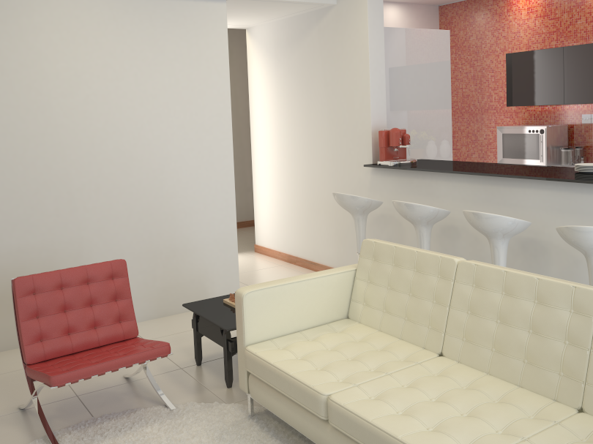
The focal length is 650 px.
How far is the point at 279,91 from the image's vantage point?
23.8ft

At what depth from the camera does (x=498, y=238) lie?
4402 mm

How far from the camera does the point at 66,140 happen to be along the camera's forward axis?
16.6 ft

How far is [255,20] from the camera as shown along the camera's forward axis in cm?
702

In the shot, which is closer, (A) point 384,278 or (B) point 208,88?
(A) point 384,278

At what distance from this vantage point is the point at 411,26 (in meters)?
8.93

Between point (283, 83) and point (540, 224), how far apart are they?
3.54 meters

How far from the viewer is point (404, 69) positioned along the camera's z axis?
6.36 m

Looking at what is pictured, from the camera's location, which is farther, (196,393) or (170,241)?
(170,241)

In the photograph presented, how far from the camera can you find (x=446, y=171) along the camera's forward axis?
202 inches

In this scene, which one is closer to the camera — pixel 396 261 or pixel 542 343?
pixel 542 343

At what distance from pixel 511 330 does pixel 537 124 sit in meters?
5.69

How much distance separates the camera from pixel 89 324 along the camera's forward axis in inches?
159

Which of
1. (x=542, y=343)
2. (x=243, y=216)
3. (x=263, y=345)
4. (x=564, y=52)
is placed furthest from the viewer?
(x=243, y=216)

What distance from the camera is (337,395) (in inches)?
118

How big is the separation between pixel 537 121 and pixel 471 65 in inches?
52.5

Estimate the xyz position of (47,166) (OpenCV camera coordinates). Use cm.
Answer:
(-193, -43, 501)

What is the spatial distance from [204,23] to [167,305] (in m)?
2.49

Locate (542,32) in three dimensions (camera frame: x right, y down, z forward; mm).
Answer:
(3034, -2335, 7825)

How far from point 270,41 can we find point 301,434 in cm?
492

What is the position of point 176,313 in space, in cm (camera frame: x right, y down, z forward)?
(-105, 79, 576)

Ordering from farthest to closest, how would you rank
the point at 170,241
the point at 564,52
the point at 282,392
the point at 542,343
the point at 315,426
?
the point at 564,52 > the point at 170,241 > the point at 282,392 > the point at 315,426 > the point at 542,343

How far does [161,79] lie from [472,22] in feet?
16.7
